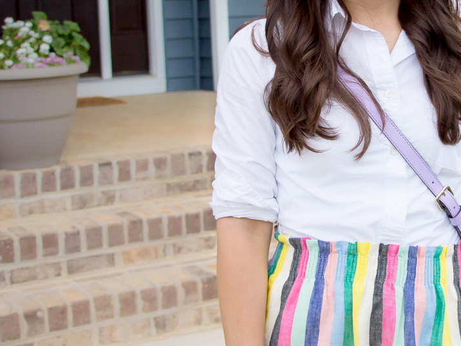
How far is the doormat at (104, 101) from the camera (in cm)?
522.1
